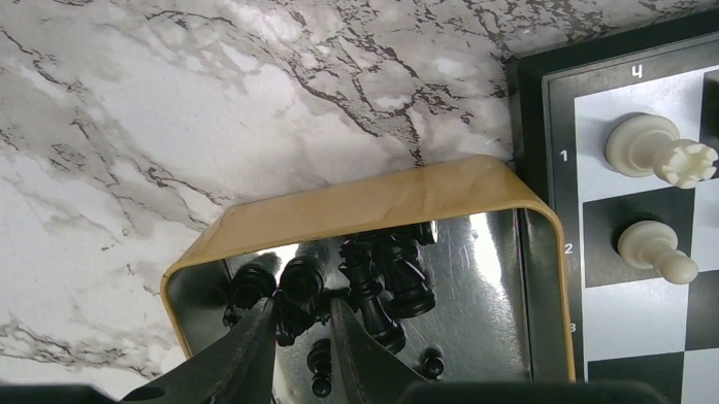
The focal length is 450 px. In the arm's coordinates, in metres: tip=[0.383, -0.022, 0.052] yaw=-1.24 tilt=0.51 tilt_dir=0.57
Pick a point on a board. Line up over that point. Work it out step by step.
Board: pixel (664, 334)
Spot straight below the gripper: (310, 282)
Error right in the image ≈ 0.125 m
Error up in the image ≈ -0.011 m
Image right, in the arm's axes = (cos(yaw), sin(yaw)) = (cos(-1.24), sin(-1.24)) = (0.325, -0.946)
Image up, in the arm's axes = (-sin(yaw), cos(yaw)) = (0.946, 0.325)
Move = error right × image right + error up × image up = 0.125 × (0.325, -0.946) + (-0.011) × (0.946, 0.325) = (0.030, -0.122) m
Goal = tip + move = (0.383, -0.022) + (0.030, -0.122) = (0.413, -0.144) m
Length of the move = √(0.030² + (-0.122)²) = 0.126 m
Lined up already (within 0.02 m)? 0.126 ≥ 0.02, so no
